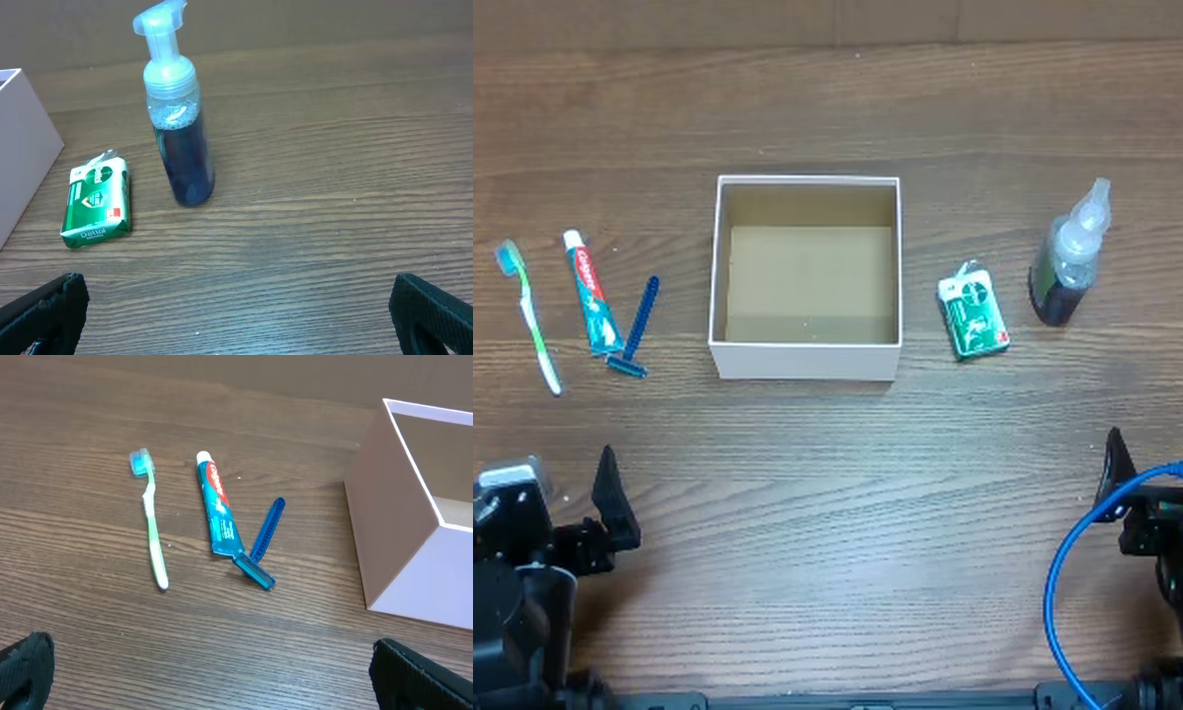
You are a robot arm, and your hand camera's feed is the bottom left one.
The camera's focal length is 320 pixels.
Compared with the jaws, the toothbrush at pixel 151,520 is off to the left.
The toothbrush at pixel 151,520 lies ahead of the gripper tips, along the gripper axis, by 21 cm.
